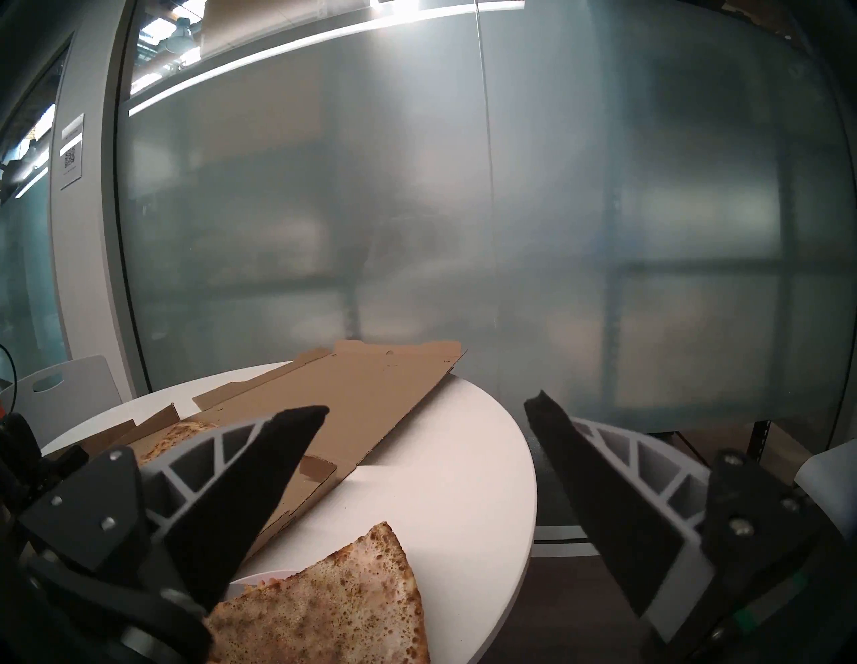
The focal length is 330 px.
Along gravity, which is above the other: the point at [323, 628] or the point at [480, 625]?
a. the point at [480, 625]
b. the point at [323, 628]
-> b
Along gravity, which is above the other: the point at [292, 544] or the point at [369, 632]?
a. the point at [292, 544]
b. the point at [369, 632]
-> b
